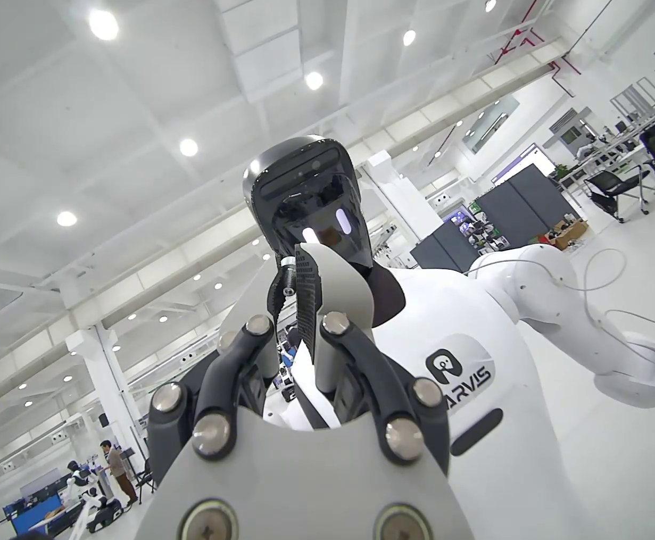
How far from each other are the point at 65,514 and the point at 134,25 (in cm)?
632.3

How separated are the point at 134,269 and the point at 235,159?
261.2cm

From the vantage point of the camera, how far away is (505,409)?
0.266 meters

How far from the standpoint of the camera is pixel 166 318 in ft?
18.179

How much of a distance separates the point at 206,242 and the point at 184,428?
15.653 ft

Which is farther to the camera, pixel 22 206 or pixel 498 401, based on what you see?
pixel 22 206

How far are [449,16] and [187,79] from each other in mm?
3730

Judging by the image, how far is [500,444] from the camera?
0.267 m

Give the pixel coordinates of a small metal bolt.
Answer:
(288, 276)

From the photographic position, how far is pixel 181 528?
0.043 metres

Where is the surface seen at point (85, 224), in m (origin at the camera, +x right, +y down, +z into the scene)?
(-3.290, -0.615, 3.151)

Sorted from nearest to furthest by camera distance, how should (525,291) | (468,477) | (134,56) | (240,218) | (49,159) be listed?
1. (468,477)
2. (525,291)
3. (134,56)
4. (49,159)
5. (240,218)

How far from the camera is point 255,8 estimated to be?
7.207 ft

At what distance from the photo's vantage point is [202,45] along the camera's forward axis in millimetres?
2259

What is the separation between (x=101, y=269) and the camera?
3.903 meters

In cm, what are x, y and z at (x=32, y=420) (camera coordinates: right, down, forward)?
(-653.1, 337.0, 483.6)

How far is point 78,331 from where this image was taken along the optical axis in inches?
153.86

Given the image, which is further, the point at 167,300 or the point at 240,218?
the point at 167,300
